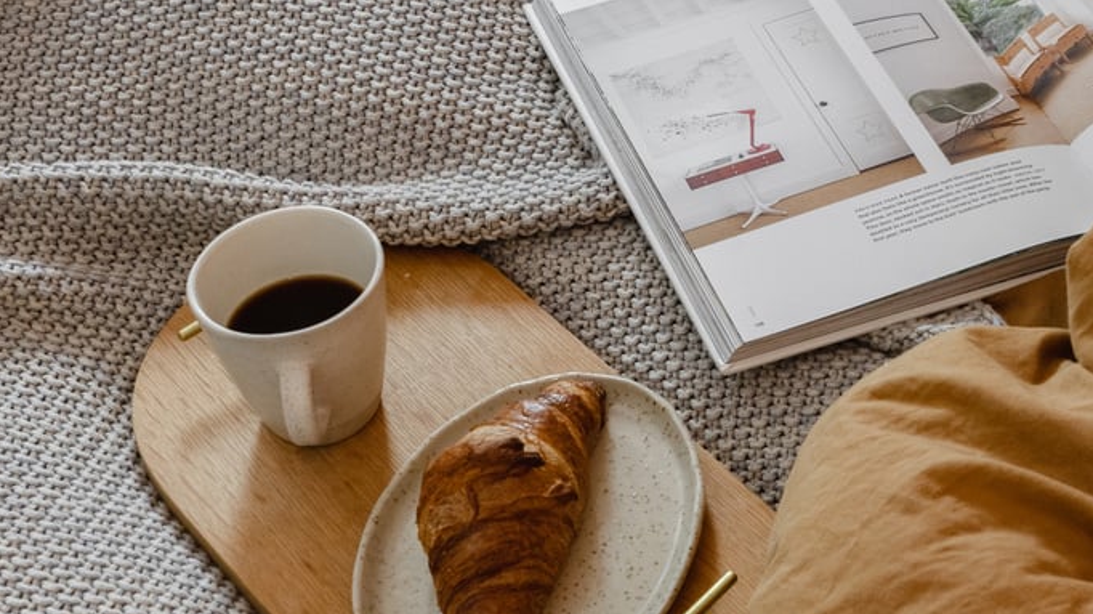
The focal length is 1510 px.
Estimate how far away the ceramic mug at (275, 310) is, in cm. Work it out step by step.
Endpoints: (302, 204), (302, 446)
True span ≈ 10.9 cm
Span in pixels = 446 - 204 = 242 px
Distance = focal length × true span / span in pixels = 1510 × 10.9 / 242 = 68.0 cm
